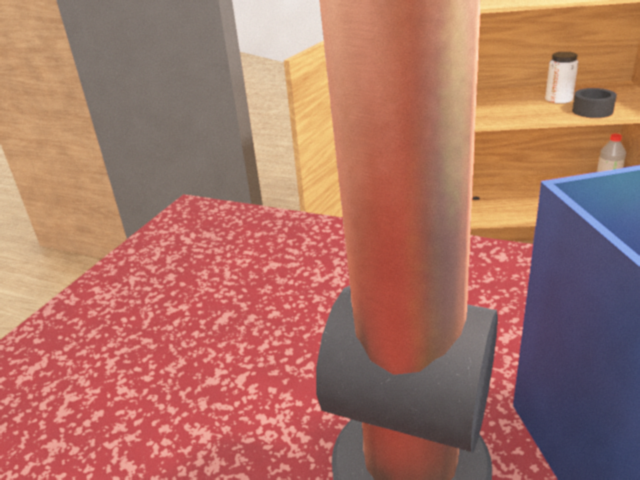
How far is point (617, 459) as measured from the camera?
0.37 m

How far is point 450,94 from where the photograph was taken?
25.7 cm

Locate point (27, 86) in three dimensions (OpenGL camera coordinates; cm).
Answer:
(-97.7, 51.3, -199.5)

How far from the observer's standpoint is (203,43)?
1491 mm

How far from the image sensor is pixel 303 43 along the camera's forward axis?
4273 millimetres

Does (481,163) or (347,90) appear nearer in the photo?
(347,90)

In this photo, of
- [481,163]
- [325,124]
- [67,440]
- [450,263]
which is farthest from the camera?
[481,163]

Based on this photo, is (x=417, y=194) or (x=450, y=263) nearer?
(x=417, y=194)

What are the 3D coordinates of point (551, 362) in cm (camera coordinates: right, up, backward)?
(17.0, -9.0, -43.9)

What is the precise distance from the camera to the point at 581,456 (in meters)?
0.42

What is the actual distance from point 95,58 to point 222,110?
40.8cm

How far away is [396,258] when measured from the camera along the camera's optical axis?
305mm

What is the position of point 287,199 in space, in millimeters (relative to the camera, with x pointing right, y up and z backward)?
(-143, 178, -2620)

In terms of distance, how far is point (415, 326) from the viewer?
0.33 meters

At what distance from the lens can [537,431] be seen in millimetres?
483

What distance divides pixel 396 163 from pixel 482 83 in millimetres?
1667

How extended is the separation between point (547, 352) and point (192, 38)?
1.30 meters

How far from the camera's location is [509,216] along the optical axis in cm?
175.2

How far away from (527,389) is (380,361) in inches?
7.59

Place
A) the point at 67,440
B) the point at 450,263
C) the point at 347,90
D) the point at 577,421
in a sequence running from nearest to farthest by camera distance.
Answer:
the point at 347,90
the point at 450,263
the point at 577,421
the point at 67,440

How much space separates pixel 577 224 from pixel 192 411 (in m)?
0.37

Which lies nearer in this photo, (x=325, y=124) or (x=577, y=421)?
(x=577, y=421)

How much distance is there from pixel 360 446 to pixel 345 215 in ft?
0.74
